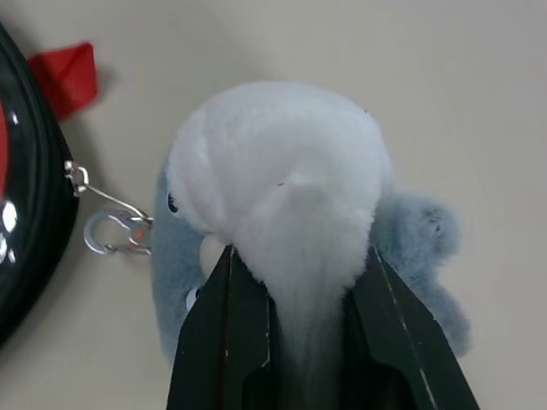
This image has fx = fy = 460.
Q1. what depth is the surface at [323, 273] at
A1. 0.069 meters

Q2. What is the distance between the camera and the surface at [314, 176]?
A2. 0.070 meters

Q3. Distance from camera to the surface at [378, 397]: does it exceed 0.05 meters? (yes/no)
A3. yes

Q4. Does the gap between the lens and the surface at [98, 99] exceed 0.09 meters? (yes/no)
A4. yes

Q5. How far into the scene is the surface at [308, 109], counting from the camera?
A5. 0.081 meters

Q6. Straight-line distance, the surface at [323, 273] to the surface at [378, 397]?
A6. 0.018 meters

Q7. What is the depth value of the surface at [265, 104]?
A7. 0.082 meters

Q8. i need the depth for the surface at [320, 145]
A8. 0.075 meters

